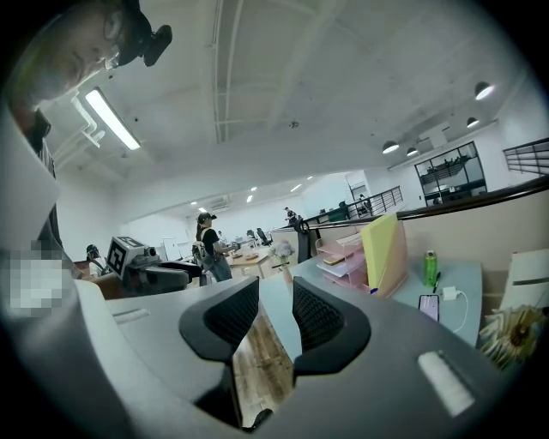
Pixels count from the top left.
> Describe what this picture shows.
A fisheye view past two black gripper jaws shows a bright white office with desks, stationery and a few people, one of them leaning in close at the upper left.
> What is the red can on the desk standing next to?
The can on the desk is green, not red, and it stands near a phone and a white charger.
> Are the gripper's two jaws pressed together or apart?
The jaws are apart, with a gap between them.
> Identify whichever of the surface at (289, 290) and the surface at (172, 115) lies farther from the camera. Return JSON.
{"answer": "surface at (172, 115)"}
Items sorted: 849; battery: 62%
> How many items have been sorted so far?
849 items
> The surface at (238, 176) nearer to the lens than the surface at (358, 165)? Return JSON.
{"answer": true}
> How do the surface at (177, 131) and the surface at (233, 129) compare, which is closer to the camera? Return JSON.
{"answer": "surface at (177, 131)"}
> Let me know whether the upright yellow folder at (379, 249) is farther from the camera than 20 centimeters. Return JSON.
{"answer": true}
